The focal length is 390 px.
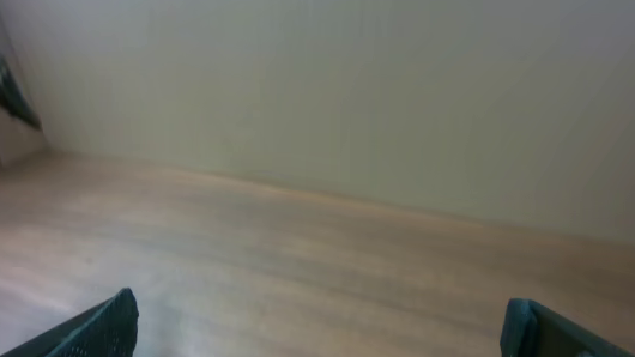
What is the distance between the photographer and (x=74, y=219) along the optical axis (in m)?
0.676

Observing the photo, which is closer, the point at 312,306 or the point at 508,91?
the point at 312,306

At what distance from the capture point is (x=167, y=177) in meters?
0.813

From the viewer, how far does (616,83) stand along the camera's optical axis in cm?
47.7

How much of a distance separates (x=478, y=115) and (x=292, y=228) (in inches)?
13.02

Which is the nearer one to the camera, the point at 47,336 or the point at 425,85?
the point at 47,336

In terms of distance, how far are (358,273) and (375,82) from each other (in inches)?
11.40

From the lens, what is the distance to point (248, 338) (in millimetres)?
437

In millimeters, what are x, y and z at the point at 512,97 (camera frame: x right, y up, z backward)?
(271, 113, -531)

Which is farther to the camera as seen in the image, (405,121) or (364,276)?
(405,121)

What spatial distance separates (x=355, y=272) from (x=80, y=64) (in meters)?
0.732

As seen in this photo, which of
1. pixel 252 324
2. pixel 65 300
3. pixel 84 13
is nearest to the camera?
pixel 252 324

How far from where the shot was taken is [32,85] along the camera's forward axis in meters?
0.918

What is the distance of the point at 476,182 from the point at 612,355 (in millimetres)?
575

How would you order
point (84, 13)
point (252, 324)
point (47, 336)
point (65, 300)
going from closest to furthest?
point (47, 336) < point (252, 324) < point (65, 300) < point (84, 13)

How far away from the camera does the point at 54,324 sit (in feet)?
1.529

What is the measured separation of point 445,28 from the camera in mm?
528

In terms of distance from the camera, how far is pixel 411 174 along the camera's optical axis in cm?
64.1

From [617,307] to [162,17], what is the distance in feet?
2.670

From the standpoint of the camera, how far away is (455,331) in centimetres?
43.3

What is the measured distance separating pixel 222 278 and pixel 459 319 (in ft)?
1.002

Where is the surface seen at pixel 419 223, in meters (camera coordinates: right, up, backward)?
(0.166, -0.073, -0.626)

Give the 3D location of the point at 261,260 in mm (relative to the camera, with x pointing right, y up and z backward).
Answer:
(-79, -117, -558)
